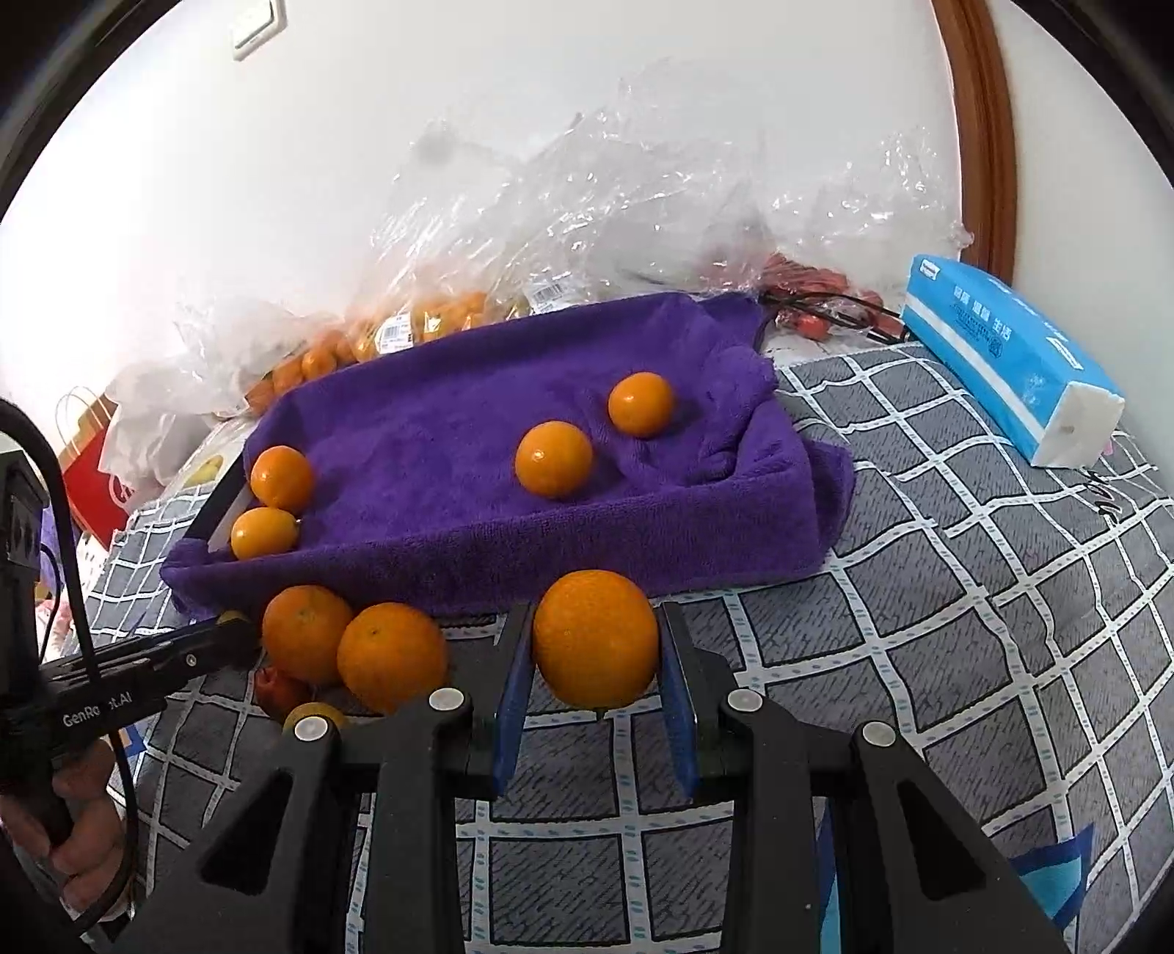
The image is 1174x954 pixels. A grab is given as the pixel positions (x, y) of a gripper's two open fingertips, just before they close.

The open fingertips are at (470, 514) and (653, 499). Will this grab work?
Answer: No

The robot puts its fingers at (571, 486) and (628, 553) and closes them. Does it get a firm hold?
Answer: No

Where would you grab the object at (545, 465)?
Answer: [[476, 489], [649, 465]]

